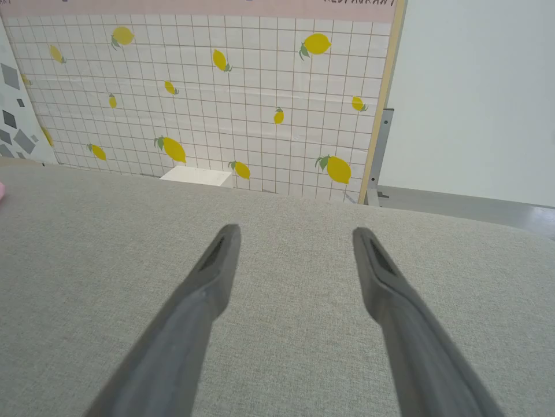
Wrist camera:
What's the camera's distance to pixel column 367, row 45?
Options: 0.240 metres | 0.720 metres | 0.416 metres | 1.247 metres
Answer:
0.720 metres
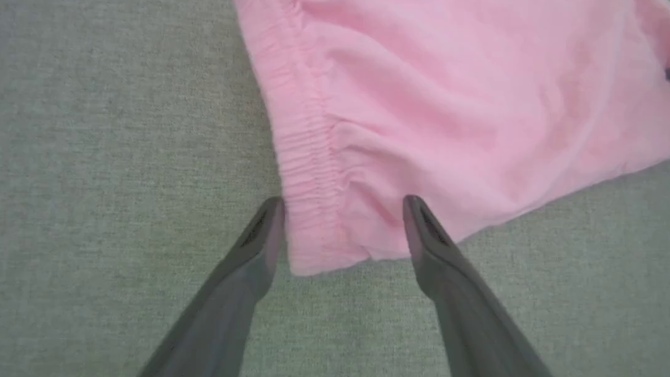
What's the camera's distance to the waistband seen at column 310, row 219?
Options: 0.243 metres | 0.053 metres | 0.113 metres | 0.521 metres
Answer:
0.113 metres
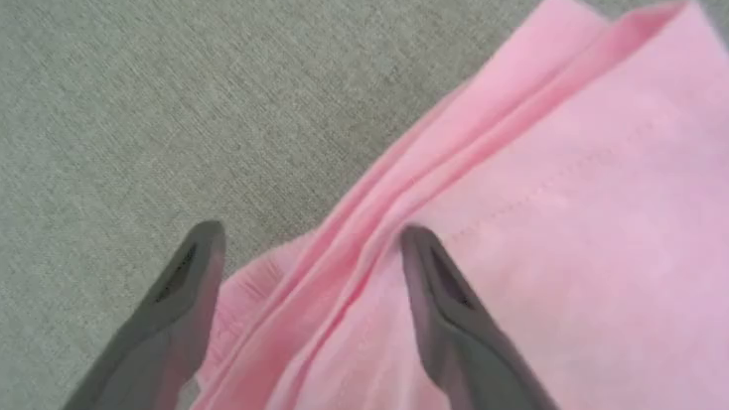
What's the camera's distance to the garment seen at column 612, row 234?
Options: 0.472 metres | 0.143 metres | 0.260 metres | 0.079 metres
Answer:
0.143 metres
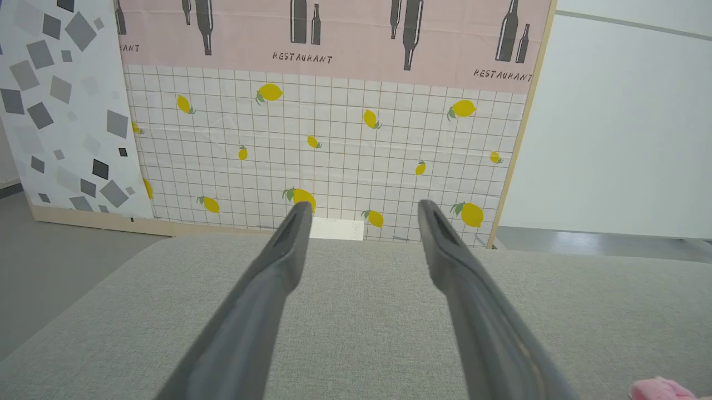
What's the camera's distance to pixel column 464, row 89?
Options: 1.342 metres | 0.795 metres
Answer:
0.795 metres
